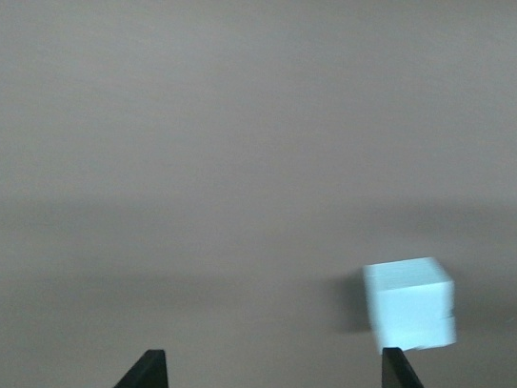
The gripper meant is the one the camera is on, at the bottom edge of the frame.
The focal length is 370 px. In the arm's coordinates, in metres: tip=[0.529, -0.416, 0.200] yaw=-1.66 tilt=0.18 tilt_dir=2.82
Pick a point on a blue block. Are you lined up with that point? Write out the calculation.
Blue block: pixel (408, 293)
Spot straight below the gripper: (297, 241)
Error right in the picture ~ 0.095 m
Error up in the picture ~ -0.026 m
Picture right, in the arm's axes = (cos(yaw), sin(yaw)) = (cos(-1.66), sin(-1.66)) = (-0.089, -0.996)
Picture up, in the arm's axes = (-sin(yaw), cos(yaw)) = (0.996, -0.089)
Move = error right * picture right + error up * picture up = 0.095 * (-0.089, -0.996) + (-0.026) * (0.996, -0.089) = (-0.034, -0.092) m
Goal = tip + move = (0.529, -0.416) + (-0.034, -0.092) = (0.495, -0.508) m
Distance to move = sqrt((-0.034)**2 + (-0.092)**2) = 0.098 m
Lined up (within 0.02 m)? 0.098 >= 0.02, so no
